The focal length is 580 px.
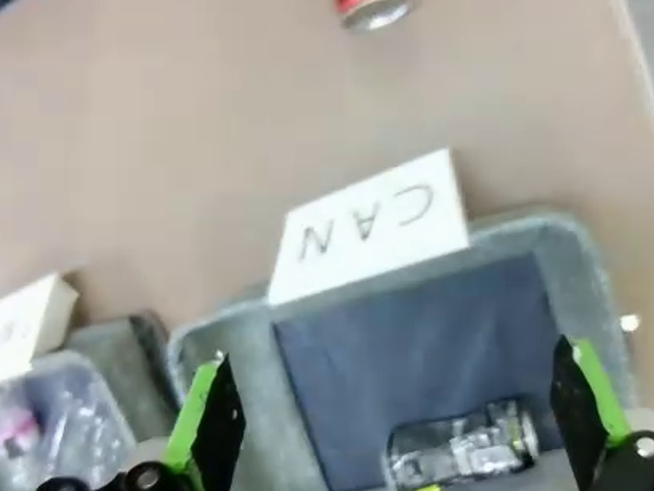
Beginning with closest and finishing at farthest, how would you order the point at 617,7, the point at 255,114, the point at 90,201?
the point at 617,7 → the point at 255,114 → the point at 90,201

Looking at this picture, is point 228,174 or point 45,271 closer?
point 228,174

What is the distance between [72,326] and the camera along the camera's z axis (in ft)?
1.709

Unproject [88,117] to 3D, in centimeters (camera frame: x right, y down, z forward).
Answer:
(-21.5, -11.2, 48.9)

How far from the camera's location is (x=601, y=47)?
1.219 ft

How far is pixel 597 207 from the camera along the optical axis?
0.389 meters

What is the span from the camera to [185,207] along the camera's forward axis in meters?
0.474

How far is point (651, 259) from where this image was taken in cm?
38.2

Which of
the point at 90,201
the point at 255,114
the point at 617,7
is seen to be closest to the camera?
the point at 617,7

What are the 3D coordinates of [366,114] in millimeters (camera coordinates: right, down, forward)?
(28, -96, 424)

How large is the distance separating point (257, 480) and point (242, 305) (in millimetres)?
160

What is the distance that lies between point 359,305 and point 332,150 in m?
0.118

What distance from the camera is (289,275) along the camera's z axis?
14.36 inches

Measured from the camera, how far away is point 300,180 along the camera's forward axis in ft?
1.458

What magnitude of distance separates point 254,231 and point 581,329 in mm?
257

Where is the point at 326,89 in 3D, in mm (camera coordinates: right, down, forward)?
(-1, -117, 429)

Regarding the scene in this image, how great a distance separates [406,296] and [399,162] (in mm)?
98

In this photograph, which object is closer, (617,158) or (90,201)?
(617,158)

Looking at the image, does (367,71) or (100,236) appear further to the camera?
(100,236)

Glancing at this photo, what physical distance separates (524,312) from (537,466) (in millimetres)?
123

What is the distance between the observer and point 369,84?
0.420m

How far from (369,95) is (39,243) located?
1.130 feet

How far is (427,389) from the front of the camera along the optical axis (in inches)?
17.06
